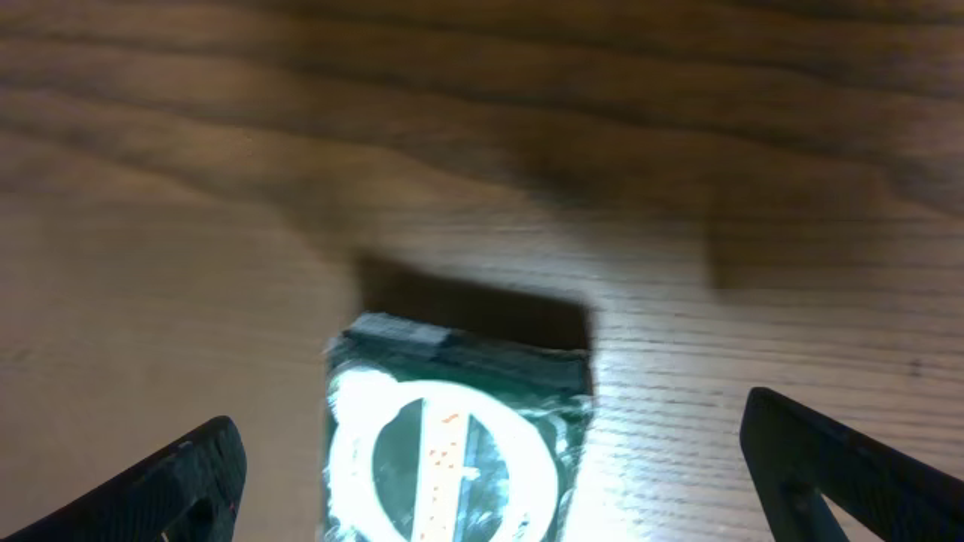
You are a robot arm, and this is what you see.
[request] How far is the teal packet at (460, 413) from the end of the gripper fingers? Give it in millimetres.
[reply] 17
